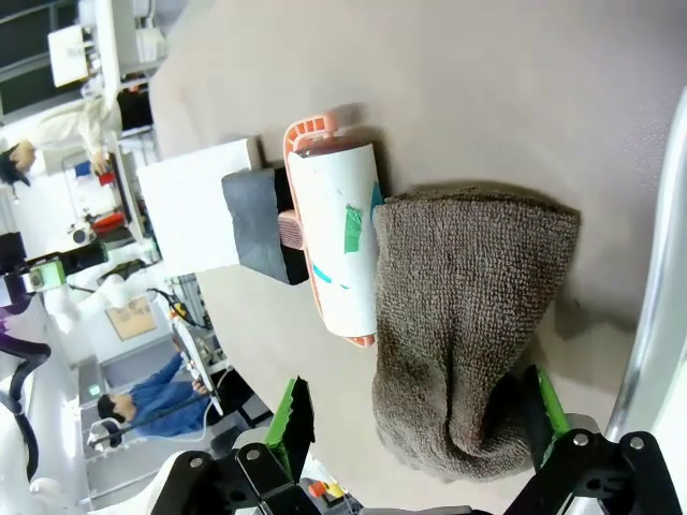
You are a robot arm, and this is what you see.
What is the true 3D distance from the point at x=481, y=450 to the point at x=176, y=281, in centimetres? about 200.8cm
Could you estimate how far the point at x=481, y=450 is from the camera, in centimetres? about 14.7cm
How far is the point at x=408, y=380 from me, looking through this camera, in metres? about 0.172m
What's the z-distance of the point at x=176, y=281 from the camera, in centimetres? about 193.9cm
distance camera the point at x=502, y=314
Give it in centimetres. about 12.0cm
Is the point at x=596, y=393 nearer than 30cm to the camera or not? yes
